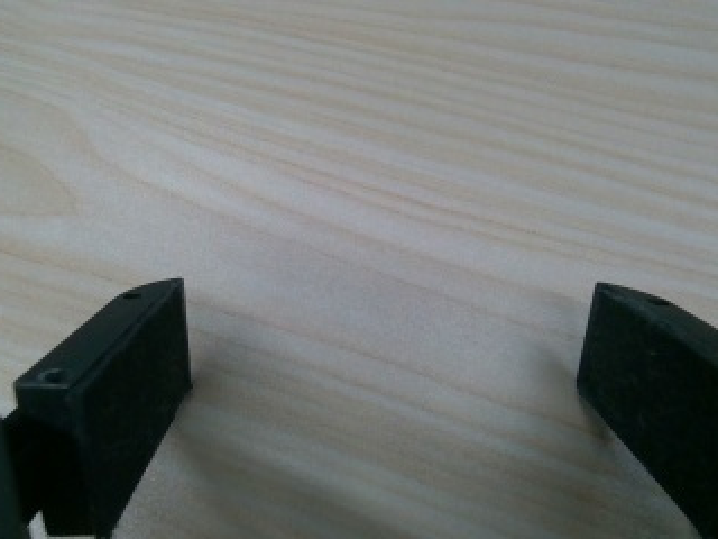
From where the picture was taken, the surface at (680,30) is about 16.1 cm away.
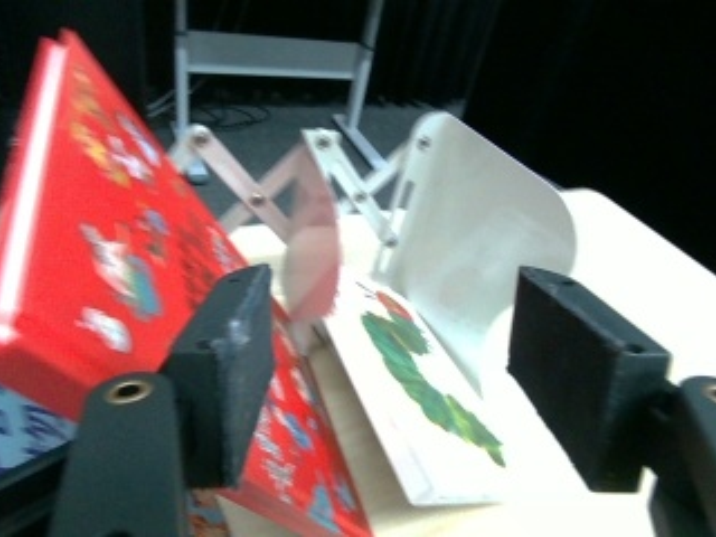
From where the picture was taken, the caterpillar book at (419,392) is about 28.6 cm away.
